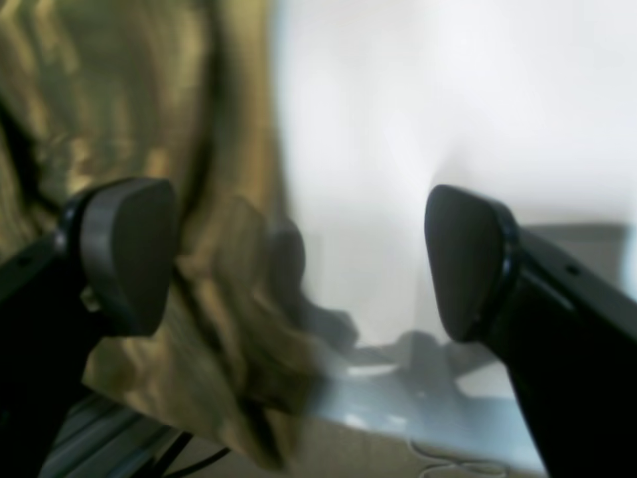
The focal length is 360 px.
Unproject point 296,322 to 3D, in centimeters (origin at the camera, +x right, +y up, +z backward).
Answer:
(-0.8, -2.9, -12.6)

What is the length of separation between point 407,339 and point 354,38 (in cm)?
10.3

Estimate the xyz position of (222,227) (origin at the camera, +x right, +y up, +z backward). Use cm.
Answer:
(-3.4, 0.4, -12.7)

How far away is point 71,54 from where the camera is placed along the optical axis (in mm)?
135

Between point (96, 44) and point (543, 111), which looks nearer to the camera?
point (543, 111)

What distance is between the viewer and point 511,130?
0.10 m

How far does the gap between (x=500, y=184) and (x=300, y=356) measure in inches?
3.32

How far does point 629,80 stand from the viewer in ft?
0.30

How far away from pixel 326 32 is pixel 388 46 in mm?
21

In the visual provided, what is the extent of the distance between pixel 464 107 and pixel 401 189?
0.097 ft

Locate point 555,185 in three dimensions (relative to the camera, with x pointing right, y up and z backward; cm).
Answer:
(6.5, 1.5, -10.3)

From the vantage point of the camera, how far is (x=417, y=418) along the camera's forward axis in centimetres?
13.8

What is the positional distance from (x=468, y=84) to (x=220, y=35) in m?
0.09

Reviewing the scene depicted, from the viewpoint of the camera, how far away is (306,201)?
0.14m

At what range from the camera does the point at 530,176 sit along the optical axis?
0.10 meters

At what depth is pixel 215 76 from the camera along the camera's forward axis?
125 mm

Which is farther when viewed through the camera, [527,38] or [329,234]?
[329,234]

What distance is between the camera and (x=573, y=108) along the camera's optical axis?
3.85 inches

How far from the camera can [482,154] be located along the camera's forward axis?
10.9 cm
